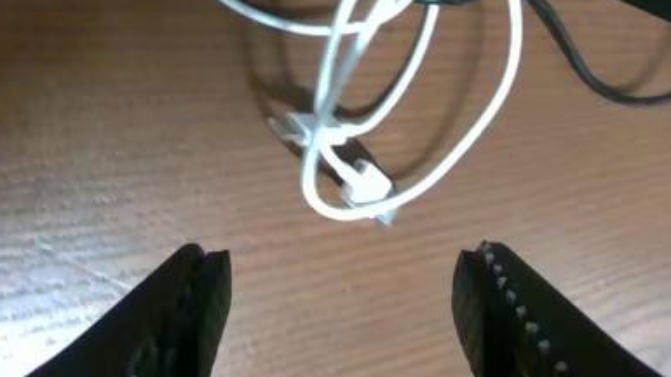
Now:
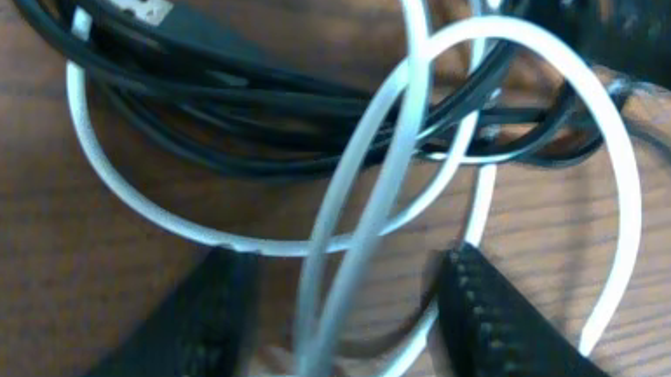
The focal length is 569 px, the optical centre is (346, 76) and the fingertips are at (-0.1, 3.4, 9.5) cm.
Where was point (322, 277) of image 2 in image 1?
[339, 50]
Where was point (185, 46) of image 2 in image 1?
out of view
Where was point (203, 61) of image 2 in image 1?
out of view
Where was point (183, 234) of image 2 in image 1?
[238, 10]
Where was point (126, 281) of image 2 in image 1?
[202, 39]
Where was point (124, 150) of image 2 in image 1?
out of view
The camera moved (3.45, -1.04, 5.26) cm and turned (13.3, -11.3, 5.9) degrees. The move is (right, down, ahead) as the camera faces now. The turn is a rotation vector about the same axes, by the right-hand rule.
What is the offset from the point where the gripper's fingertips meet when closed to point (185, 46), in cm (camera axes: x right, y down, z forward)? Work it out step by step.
Match in image 1: out of view, so can't triangulate
Estimated depth: about 11.2 cm
Right of the camera = (x - centre x) * depth / focal length = (185 - 346) * 11.2 / 569 = -3.2 cm
Down from the camera = (y - centre y) * depth / focal length = (46 - 76) * 11.2 / 569 = -0.6 cm
From the fingertips = (right, down, depth) - fingertips = (-3.2, -0.6, 11.2) - (-0.1, 3.4, 9.5) = (-3.1, -4.0, 1.7) cm
If I closed now, would that point be between the fingertips? no
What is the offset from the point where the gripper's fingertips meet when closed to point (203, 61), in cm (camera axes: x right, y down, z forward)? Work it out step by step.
Match in image 1: out of view, so can't triangulate
Estimated depth: about 11.4 cm
Right of the camera = (x - centre x) * depth / focal length = (203 - 346) * 11.4 / 569 = -2.9 cm
Down from the camera = (y - centre y) * depth / focal length = (61 - 76) * 11.4 / 569 = -0.3 cm
From the fingertips = (right, down, depth) - fingertips = (-2.9, -0.3, 11.4) - (-0.1, 3.4, 9.5) = (-2.8, -3.7, 1.9) cm
If I closed now, would that point be between the fingertips? no
